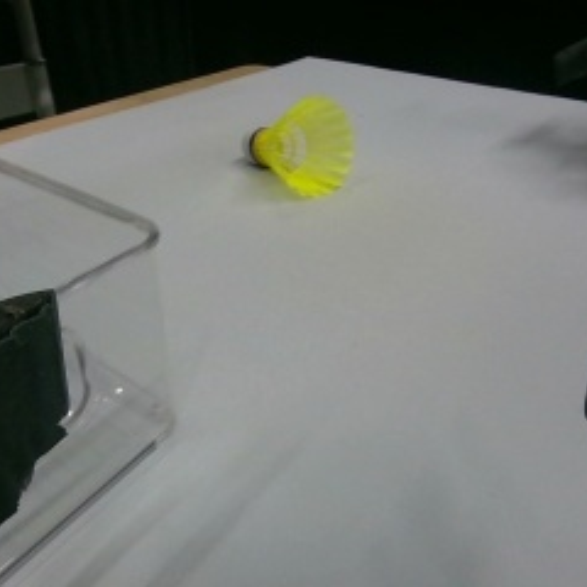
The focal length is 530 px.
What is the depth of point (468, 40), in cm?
67.2
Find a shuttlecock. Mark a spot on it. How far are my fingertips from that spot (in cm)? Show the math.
Where the fingertips would meet: pixel (321, 329), depth ≈ 11.4 cm
Shuttlecock: pixel (304, 147), depth ≈ 36.1 cm
Ahead = object depth - fingertip depth = 36.1 - 11.4 = 24.7 cm
Right of the fingertips ≈ 0.9 cm
Down from the fingertips ≈ -10.7 cm
Total distance = sqrt(ahead^2 + right^2 + down^2) = sqrt(24.7^2 + 0.9^2 + (-10.7)^2) = 26.9 cm
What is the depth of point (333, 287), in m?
0.268
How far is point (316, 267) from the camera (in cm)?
28.3
